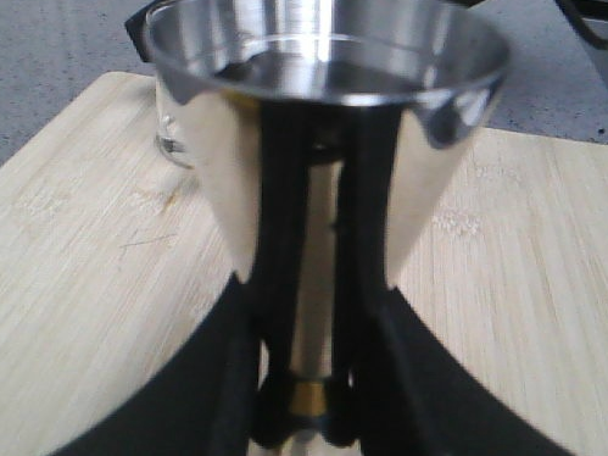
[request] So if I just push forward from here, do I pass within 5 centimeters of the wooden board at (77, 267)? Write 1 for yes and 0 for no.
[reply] 0
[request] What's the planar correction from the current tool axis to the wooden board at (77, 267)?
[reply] left: 7.9 centimeters; down: 4.0 centimeters
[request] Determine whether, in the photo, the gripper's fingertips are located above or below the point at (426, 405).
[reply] above
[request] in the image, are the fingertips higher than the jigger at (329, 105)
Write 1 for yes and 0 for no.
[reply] 0
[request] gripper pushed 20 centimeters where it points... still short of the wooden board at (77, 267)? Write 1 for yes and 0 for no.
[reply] 0
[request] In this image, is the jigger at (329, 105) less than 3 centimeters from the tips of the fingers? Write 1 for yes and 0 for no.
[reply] 0
